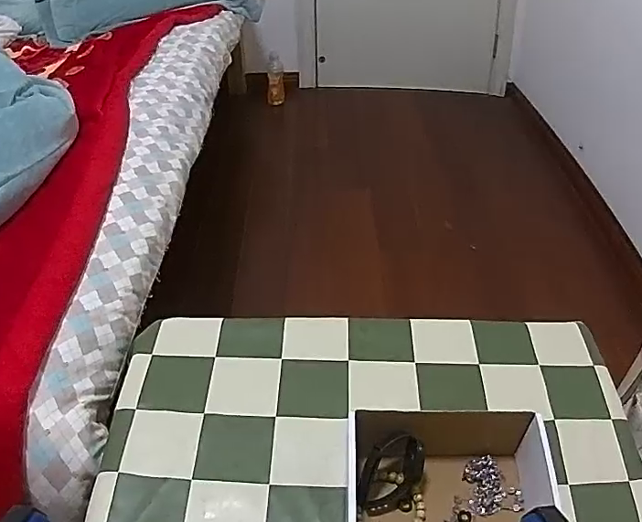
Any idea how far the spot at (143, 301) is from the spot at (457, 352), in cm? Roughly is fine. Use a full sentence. The segment joining the spot at (143, 301) and the spot at (457, 352) has a length of 43 centimeters.
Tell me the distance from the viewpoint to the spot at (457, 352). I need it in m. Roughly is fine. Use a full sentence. The camera sees the spot at (457, 352) at a depth of 0.64 meters.
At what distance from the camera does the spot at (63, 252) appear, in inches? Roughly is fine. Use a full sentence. The range from the camera to the spot at (63, 252) is 28 inches.
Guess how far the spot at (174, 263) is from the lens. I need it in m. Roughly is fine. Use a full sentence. Seen from the camera, the spot at (174, 263) lies at a depth of 1.46 meters.
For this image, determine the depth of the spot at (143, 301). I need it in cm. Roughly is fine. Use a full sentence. The spot at (143, 301) sits 76 centimeters from the camera.
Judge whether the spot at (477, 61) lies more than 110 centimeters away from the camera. yes
